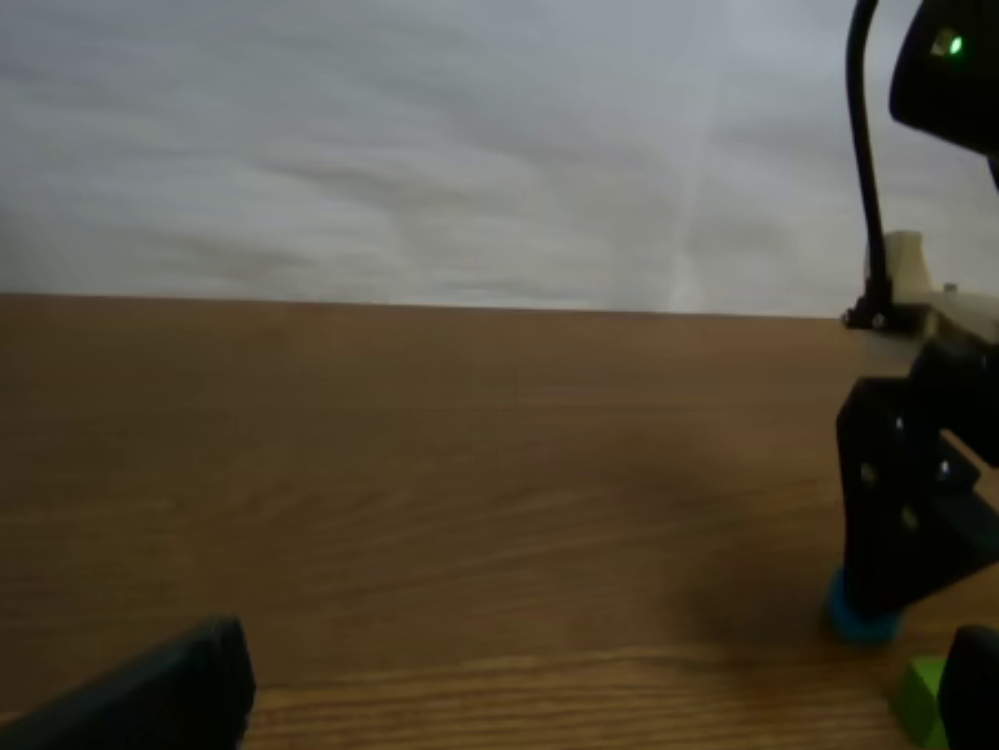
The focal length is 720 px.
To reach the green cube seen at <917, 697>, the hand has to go right.
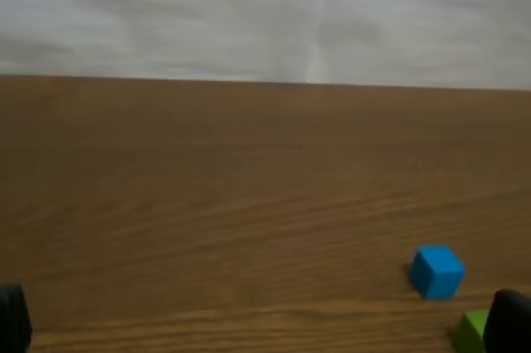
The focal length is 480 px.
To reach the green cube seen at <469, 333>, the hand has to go right.
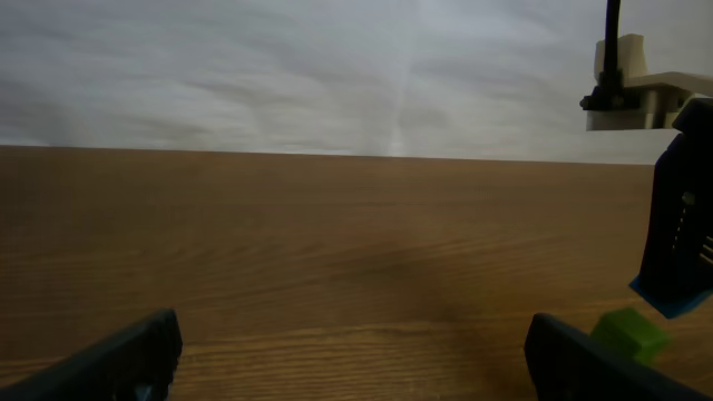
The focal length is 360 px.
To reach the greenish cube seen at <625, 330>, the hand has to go right.
